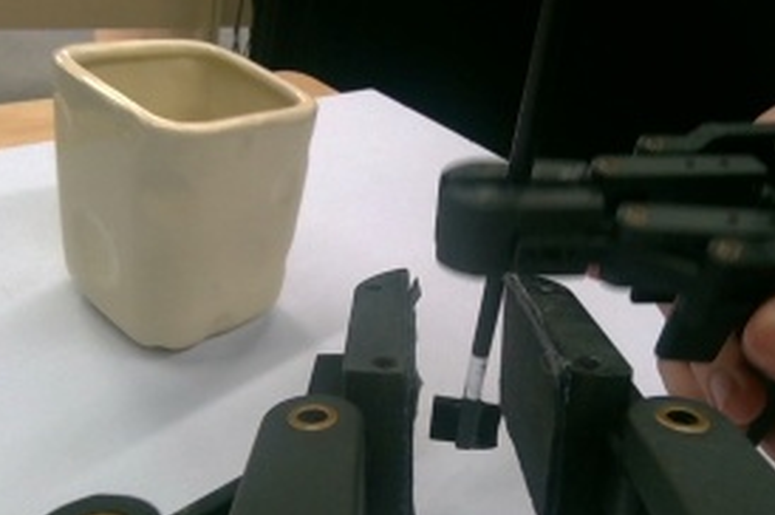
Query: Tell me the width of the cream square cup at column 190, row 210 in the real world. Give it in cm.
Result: 10 cm
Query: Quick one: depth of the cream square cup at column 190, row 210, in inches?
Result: 9 in
